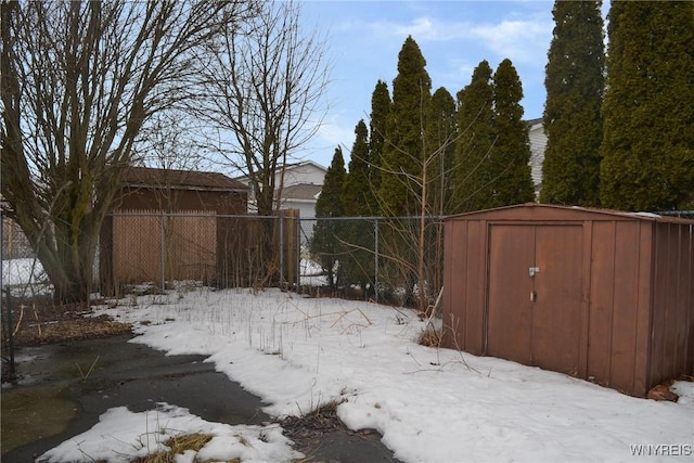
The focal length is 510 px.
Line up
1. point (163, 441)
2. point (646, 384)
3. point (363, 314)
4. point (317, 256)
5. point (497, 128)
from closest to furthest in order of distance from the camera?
1. point (163, 441)
2. point (646, 384)
3. point (363, 314)
4. point (497, 128)
5. point (317, 256)

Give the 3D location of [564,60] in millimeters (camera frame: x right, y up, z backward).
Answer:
(3974, 3132, -9258)

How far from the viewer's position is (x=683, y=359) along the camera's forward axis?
558 cm

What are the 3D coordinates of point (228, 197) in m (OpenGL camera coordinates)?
(-3.58, 1.01, -15.28)

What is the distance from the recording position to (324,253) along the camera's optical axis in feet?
36.6

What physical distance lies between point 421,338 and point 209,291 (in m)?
6.62

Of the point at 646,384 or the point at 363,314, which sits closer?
the point at 646,384

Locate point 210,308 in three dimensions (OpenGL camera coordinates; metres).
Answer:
(-2.62, -1.48, -9.75)

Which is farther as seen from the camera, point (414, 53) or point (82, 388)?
point (414, 53)

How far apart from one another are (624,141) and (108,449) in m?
7.54

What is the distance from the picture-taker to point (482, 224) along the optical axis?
622cm

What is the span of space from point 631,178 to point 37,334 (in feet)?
29.7

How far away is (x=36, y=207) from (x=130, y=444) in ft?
23.8

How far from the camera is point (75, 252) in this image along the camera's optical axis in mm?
9914

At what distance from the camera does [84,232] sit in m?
10.1

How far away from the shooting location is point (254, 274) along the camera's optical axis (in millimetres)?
12430

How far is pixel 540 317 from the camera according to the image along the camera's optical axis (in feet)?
18.6

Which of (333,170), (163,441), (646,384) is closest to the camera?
(163,441)

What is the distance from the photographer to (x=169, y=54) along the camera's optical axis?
1020 centimetres

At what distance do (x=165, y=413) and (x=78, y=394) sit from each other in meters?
1.24

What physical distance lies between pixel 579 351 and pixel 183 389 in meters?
4.13

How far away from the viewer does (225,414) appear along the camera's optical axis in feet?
14.7
